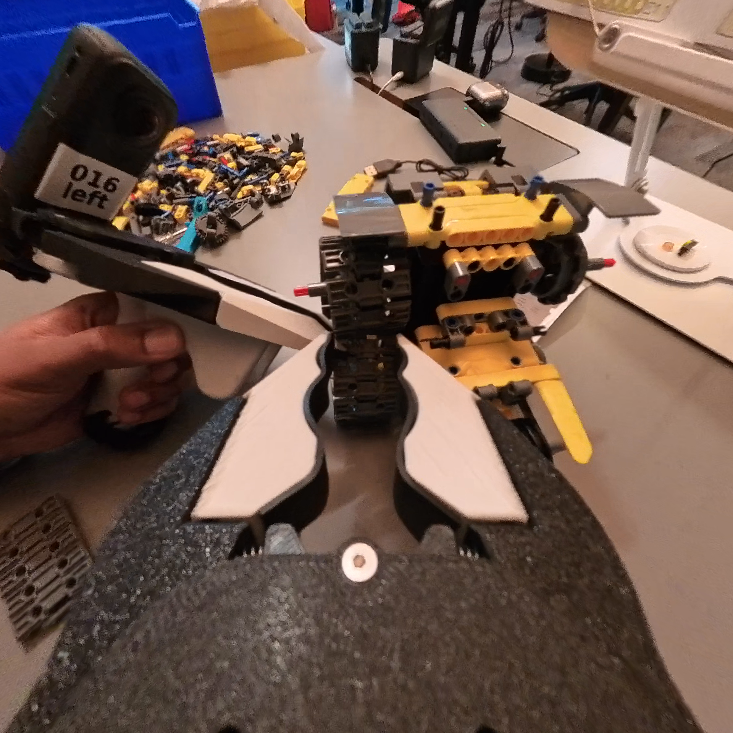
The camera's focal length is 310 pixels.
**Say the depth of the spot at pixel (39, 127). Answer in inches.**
5.4 in

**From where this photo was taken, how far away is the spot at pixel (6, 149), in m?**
0.366 m

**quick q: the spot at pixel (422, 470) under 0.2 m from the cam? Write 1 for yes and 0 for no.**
1

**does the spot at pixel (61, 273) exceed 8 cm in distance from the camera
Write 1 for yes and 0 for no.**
1

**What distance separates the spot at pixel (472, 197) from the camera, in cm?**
13.6 cm

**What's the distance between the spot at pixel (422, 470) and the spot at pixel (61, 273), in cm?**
17.7 cm

